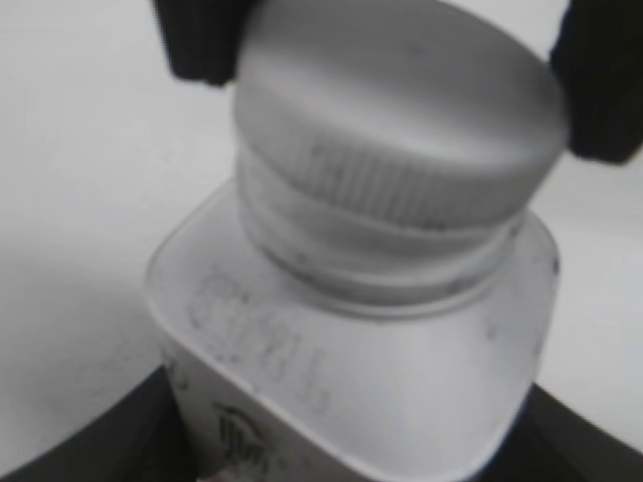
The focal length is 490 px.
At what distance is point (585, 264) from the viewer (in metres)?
0.21

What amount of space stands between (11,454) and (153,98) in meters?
0.18

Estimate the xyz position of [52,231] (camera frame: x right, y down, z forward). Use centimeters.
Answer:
(-10.2, 0.2, 18.7)

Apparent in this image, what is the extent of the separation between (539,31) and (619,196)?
196mm

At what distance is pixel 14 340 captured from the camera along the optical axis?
0.503 feet

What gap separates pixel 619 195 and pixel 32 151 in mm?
280

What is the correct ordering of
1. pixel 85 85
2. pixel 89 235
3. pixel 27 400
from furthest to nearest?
pixel 85 85
pixel 89 235
pixel 27 400

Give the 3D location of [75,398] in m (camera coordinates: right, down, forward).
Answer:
(-0.072, 0.050, 0.145)

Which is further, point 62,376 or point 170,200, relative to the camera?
point 170,200

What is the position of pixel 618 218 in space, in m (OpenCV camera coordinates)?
(0.142, -0.004, 0.241)

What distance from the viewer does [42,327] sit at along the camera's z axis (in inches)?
6.24

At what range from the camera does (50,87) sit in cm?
24.8

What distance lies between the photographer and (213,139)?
0.24 meters

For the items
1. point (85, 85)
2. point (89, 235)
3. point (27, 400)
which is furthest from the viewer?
point (85, 85)

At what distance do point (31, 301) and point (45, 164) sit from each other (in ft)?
0.24

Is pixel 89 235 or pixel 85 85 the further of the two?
pixel 85 85

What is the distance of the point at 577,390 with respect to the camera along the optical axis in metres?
0.17

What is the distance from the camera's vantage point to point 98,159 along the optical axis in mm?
217

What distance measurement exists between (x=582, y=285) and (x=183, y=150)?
0.18 m

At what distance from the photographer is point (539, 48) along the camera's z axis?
371 millimetres

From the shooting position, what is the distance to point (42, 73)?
10.06 inches

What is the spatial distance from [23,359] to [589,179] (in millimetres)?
263

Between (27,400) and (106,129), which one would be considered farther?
(106,129)
